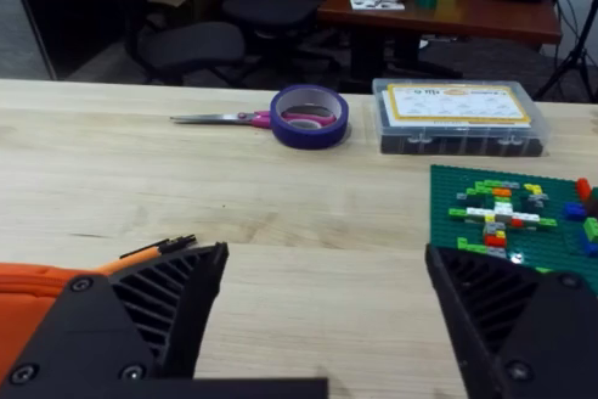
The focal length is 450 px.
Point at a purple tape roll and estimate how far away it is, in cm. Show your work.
Location: (299, 138)
Edges: (271, 117), (348, 117)
Apparent span = 348 - 271 = 77 px
Actual span ≈ 9.1 cm
Depth = focal length · actual span / apparent span = 450 · 9.1 / 77 = 53.2 cm
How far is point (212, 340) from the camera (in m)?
0.33
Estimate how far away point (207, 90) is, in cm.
64.0
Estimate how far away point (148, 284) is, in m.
0.15
